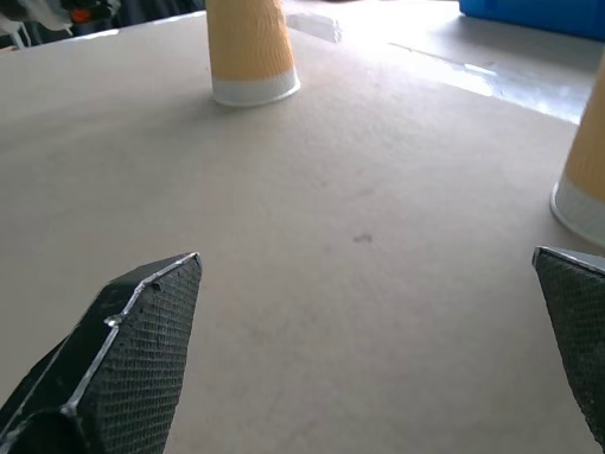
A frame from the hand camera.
**Question:** Would the spot at <145, 398> be more than 0.1m from the camera in this shot? (yes/no)
**Answer:** no

**Question:** What is the true 3D distance from the spot at <357, 201> to the spot at <182, 239>? Tell me briefly.
**Answer:** roughly 0.088m

**Question:** Distance between the spot at <435, 49> and the spot at <81, 338> please
Tell me briefly.
**Answer:** Close to 0.423m.

**Question:** Next, the distance between the spot at <145, 398> and the spot at <284, 291>. Tell me briefly.
**Answer:** About 0.120m apart.

